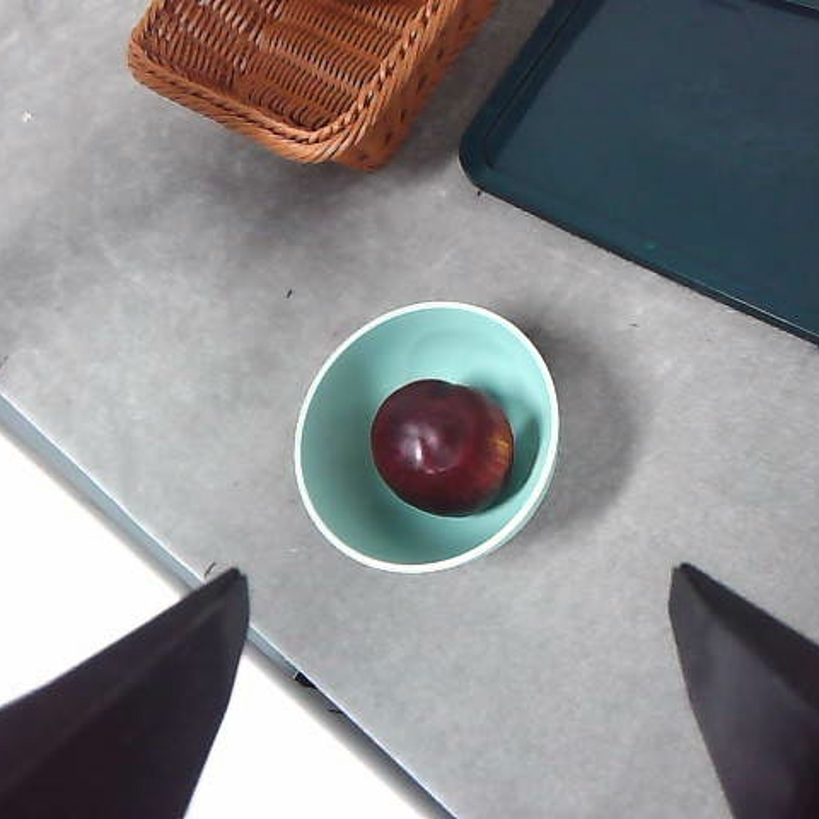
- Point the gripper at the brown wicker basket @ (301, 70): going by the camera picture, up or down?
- Up.
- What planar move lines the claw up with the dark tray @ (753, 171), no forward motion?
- 5.5 in to the right / 1.7 in up.
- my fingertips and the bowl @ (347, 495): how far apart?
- 9.1 in.
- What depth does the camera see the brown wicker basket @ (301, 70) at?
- 18.9 in.
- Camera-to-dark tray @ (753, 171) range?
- 14.5 in.
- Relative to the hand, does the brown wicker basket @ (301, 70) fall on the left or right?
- Left.
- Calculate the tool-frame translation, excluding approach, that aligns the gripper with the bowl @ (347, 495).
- 2.0 in to the left / 3.6 in down.
